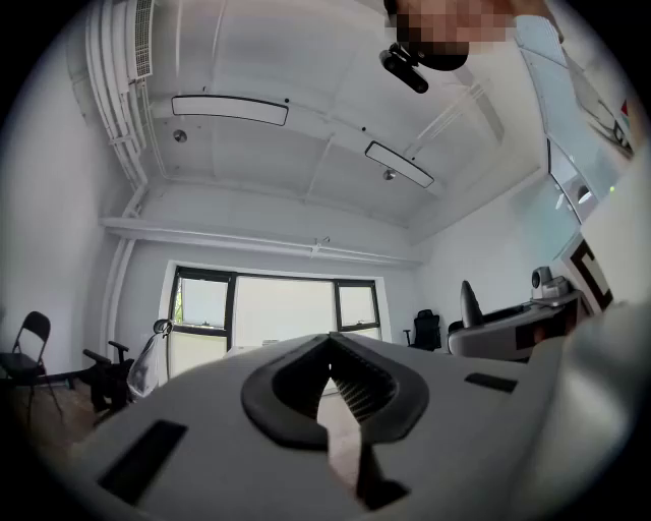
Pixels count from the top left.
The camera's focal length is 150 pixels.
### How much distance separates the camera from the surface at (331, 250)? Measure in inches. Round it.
Approximately 87 inches.

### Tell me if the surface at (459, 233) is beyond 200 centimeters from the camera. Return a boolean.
True

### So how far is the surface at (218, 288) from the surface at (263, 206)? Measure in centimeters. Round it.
Approximately 148 centimeters.

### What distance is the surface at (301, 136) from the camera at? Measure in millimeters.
Approximately 1768 millimeters.

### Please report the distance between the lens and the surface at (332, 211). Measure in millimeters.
Approximately 2818 millimeters.

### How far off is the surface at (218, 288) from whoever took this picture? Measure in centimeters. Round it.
Approximately 205 centimeters.

